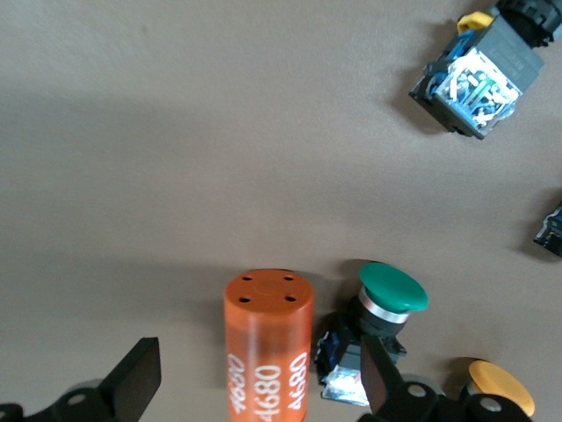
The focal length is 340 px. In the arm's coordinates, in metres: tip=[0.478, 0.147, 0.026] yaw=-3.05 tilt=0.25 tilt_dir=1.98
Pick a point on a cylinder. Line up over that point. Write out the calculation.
Cylinder: pixel (268, 348)
Going straight down, the gripper lands at: (262, 343)
Offset right in the image: about 0.003 m
Offset up in the image: about -0.001 m
Image right, in the arm's axes = (cos(yaw), sin(yaw)) = (cos(-3.05), sin(-3.05)) = (-0.996, -0.091)
Image up, in the arm's axes = (-sin(yaw), cos(yaw)) = (0.091, -0.996)
Move = offset right * image right + offset up * image up = 0.003 * (-0.996, -0.091) + (-0.001) * (0.091, -0.996) = (-0.003, 0.001) m
New position = tip + move = (0.478, 0.147) + (-0.003, 0.001) = (0.475, 0.148) m
Length of the move = sqrt((-0.003)^2 + 0.001^2) = 0.003 m
Lined up to begin with (within 0.02 m)? 0.003 < 0.02, so yes
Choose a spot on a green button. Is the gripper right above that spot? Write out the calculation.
Green button: pixel (391, 299)
Going straight down, the gripper lands at: (262, 343)
Offset right in the image: about 0.066 m
Offset up in the image: about 0.015 m
Image right, in the arm's axes = (cos(yaw), sin(yaw)) = (cos(-3.05), sin(-3.05)) = (-0.996, -0.091)
Image up, in the arm's axes = (-sin(yaw), cos(yaw)) = (0.091, -0.996)
Move = offset right * image right + offset up * image up = 0.066 * (-0.996, -0.091) + 0.015 * (0.091, -0.996) = (-0.064, -0.021) m
New position = tip + move = (0.478, 0.147) + (-0.064, -0.021) = (0.414, 0.126) m
Length of the move = sqrt((-0.064)^2 + (-0.021)^2) = 0.067 m
Lined up (within 0.02 m)? 0.067 >= 0.02, so no
